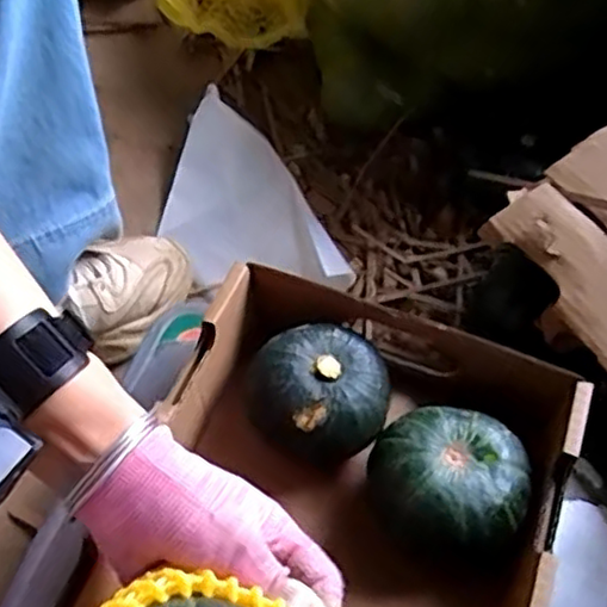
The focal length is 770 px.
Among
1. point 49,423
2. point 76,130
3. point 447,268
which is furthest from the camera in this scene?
point 447,268

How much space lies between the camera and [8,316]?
344 mm

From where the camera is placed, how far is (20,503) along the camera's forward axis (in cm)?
55.1

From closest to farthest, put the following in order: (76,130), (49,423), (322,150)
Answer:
1. (49,423)
2. (76,130)
3. (322,150)

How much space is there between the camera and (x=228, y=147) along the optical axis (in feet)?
2.374

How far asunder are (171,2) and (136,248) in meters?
0.261

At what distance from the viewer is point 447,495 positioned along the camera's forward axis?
404mm

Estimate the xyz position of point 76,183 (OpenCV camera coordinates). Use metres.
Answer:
(-0.157, -0.082, 0.529)

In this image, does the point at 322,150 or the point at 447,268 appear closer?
the point at 447,268

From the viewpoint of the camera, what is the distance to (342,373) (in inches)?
17.46

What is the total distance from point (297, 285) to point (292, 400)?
0.077 meters

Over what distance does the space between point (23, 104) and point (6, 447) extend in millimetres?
267

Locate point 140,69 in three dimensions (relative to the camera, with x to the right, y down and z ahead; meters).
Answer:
(-0.175, -0.246, 0.822)

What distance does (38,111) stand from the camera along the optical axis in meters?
0.499

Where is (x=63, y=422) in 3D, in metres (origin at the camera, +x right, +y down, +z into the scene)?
(-0.108, 0.054, 0.339)

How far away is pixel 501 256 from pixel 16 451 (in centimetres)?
47.6

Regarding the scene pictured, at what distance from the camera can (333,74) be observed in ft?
2.515

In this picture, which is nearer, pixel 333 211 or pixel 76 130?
pixel 76 130

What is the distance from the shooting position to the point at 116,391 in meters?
0.356

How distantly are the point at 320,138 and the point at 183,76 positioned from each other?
167mm

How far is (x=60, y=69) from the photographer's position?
0.497 m

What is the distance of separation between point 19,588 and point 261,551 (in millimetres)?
171
